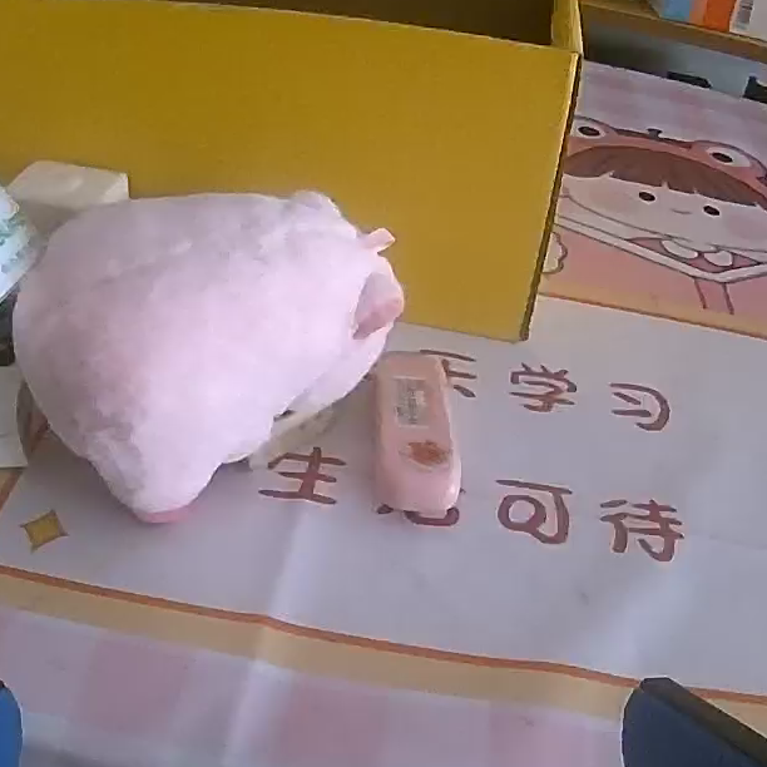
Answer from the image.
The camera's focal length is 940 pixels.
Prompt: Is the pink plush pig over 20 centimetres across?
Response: no

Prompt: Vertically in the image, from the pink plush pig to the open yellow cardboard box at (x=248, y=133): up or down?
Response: up

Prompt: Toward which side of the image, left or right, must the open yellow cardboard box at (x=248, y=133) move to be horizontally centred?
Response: right

